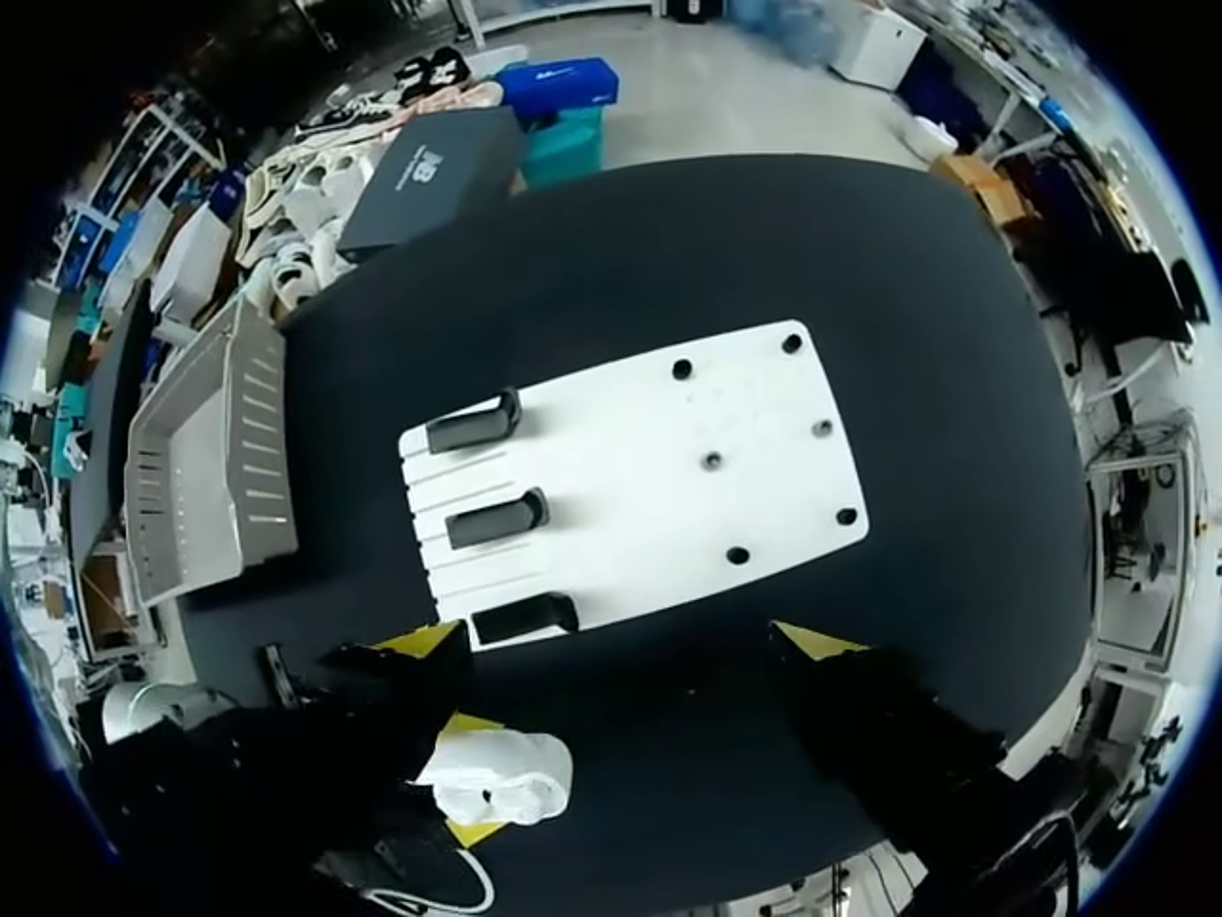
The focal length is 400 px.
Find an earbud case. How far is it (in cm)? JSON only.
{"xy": [501, 780], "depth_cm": 9.5}
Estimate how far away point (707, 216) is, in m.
0.267
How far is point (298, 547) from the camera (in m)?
0.264
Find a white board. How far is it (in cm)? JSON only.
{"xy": [659, 469], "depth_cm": 24.7}
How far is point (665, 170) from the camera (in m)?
0.273
